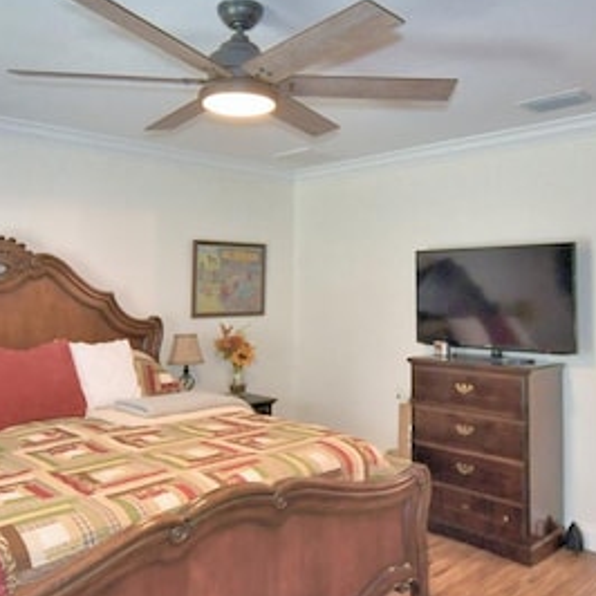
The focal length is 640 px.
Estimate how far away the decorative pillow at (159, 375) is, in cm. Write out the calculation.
Opposite edges: (133, 349), (181, 389)
True size ≈ 39.6 cm
Apparent size = √((181 - 133)² + (389 - 349)²) = 62 px
Depth = focal length · true size / apparent size = 640 · 39.6 / 62 = 408.8 cm
